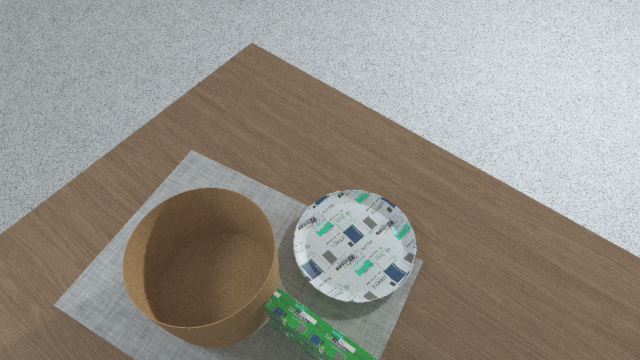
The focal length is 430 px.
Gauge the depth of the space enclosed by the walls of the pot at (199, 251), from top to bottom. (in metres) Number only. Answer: 0.140
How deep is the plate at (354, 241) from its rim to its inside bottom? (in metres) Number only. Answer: 0.013
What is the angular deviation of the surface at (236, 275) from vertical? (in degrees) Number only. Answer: 90
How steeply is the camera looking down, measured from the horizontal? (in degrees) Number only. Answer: 57
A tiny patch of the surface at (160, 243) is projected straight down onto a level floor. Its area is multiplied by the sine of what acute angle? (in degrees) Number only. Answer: 3
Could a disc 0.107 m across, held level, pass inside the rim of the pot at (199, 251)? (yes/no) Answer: yes
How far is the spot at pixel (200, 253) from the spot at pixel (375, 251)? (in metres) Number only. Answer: 0.302
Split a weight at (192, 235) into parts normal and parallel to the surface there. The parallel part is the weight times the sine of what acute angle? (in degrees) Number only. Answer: 84
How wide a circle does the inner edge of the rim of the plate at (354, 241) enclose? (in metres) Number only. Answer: 0.208
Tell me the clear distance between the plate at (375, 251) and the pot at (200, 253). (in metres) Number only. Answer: 0.033
